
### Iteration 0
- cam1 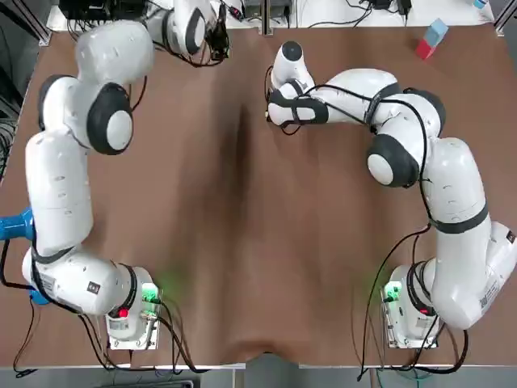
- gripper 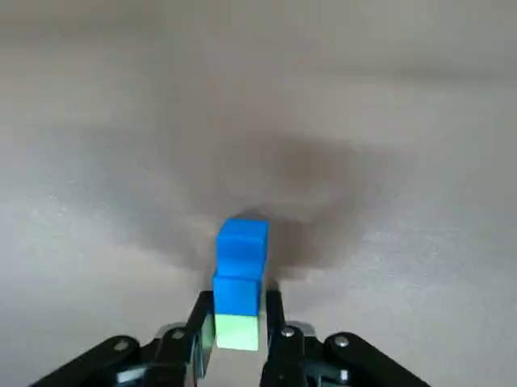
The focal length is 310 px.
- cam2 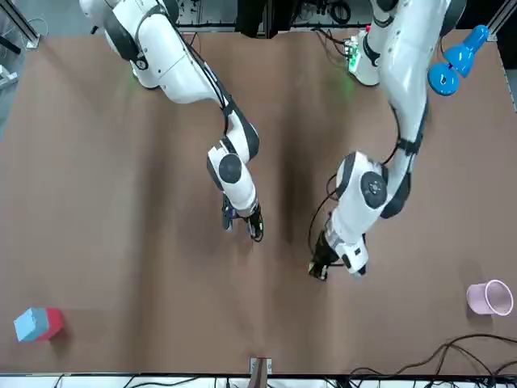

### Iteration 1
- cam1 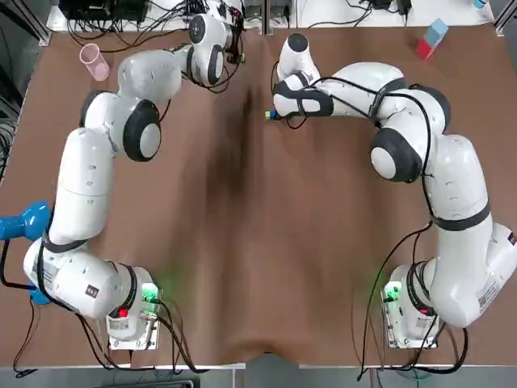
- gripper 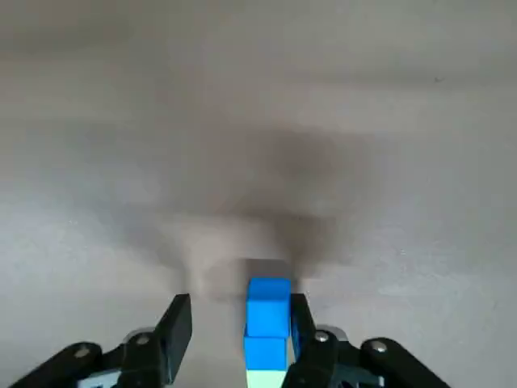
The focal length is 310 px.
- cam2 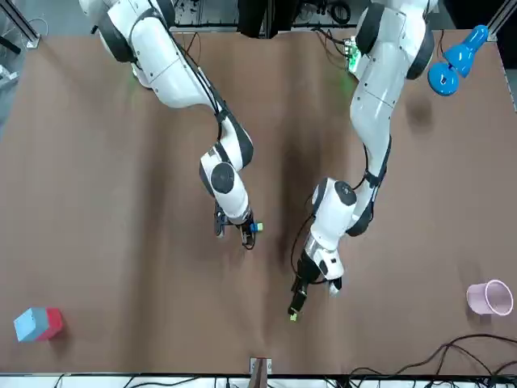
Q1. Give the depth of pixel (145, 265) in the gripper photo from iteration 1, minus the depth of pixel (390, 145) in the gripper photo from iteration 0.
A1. 1.3 inches.

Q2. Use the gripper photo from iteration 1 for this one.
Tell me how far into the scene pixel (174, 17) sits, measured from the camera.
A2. 5.0 inches.

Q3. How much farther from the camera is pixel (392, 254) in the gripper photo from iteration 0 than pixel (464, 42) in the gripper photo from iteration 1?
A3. 0.9 inches.

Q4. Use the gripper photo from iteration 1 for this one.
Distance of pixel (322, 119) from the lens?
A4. 5.2 inches.

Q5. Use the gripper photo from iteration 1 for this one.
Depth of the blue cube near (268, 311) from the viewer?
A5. 5.3 inches.

